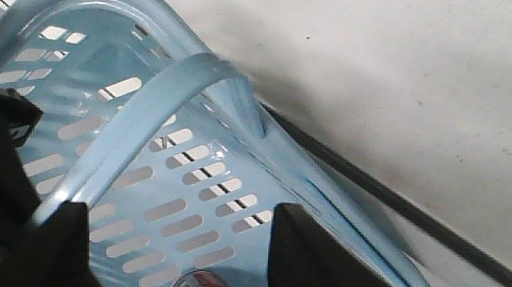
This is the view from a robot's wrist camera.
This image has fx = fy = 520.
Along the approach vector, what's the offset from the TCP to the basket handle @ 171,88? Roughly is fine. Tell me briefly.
Roughly 30 millimetres.
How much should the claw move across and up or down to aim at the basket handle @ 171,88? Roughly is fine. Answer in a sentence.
2 millimetres to the left and 27 millimetres up should do it.
